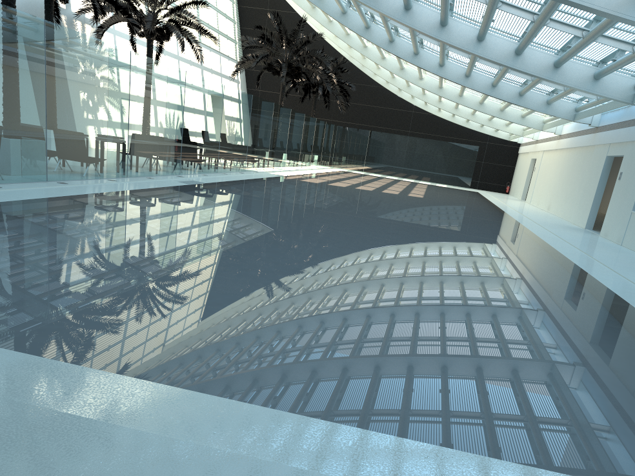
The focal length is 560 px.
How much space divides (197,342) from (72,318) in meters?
0.91

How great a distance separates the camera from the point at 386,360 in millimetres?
3956

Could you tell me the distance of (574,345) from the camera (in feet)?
16.6

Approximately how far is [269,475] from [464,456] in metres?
1.07

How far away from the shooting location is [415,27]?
14.9 m

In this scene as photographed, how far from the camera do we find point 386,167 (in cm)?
3868

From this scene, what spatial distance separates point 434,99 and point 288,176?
41.9 feet

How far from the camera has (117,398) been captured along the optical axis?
280 centimetres

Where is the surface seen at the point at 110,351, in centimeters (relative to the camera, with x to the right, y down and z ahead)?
(-129, 70, 343)

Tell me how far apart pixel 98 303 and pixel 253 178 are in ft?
51.0

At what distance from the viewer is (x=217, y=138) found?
60.8 ft

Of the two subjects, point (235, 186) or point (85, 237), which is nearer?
point (85, 237)

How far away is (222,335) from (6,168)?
7343mm

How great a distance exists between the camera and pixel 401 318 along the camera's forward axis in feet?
16.7

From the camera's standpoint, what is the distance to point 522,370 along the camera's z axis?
4.16m

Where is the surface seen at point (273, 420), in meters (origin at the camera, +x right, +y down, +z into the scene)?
(-0.23, 0.94, 2.81)

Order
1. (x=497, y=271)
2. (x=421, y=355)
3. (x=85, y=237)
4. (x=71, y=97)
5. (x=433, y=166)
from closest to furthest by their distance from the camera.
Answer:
(x=421, y=355), (x=85, y=237), (x=497, y=271), (x=71, y=97), (x=433, y=166)

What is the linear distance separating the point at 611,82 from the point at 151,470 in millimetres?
14849

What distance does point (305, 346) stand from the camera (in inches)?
158

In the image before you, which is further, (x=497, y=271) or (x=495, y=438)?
(x=497, y=271)

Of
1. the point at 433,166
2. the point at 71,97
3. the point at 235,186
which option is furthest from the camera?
the point at 433,166

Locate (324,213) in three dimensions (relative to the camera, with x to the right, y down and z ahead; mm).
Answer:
(160, -502, 12458)

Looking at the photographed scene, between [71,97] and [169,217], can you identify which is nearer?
[169,217]
